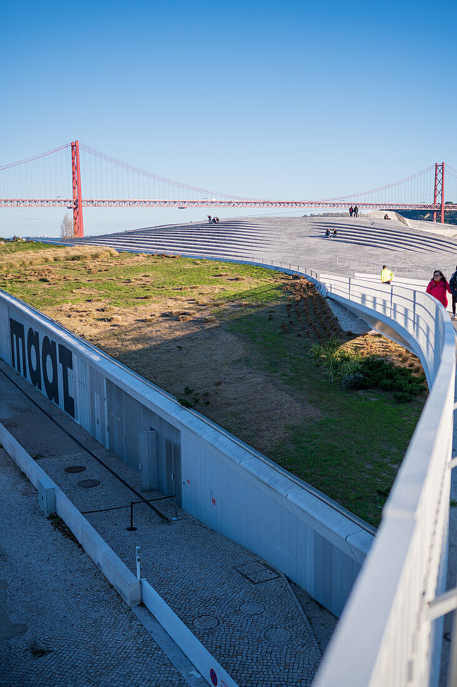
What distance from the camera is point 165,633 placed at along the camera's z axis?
1023 centimetres

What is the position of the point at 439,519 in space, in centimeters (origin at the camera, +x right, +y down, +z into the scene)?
(107, 89, 304)

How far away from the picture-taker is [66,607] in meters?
11.2

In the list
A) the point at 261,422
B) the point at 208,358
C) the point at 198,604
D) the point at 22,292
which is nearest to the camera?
the point at 198,604

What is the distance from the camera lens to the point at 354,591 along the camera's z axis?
1.68 m

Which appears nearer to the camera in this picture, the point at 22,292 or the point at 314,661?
the point at 314,661

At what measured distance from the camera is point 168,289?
39312 mm

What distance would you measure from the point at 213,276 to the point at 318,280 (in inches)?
486

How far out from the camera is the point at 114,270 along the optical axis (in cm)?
4819

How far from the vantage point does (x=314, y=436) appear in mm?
15953

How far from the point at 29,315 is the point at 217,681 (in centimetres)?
2279

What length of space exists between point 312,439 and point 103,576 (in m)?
6.38

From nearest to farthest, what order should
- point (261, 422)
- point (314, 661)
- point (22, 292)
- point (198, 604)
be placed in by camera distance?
point (314, 661), point (198, 604), point (261, 422), point (22, 292)

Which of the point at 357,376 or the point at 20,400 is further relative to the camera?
the point at 20,400

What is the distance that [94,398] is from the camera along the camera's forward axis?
2181 centimetres

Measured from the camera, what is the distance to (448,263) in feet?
136

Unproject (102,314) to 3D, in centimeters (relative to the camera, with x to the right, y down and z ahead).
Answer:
(-684, -157, 3241)

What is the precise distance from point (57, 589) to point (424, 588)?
11.0m

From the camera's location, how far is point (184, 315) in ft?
102

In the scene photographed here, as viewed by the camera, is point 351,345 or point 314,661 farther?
point 351,345

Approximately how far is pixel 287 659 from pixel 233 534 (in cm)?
454

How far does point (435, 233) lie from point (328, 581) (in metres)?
51.3

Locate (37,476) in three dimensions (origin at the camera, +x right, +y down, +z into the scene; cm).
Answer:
(-524, 365, 1641)
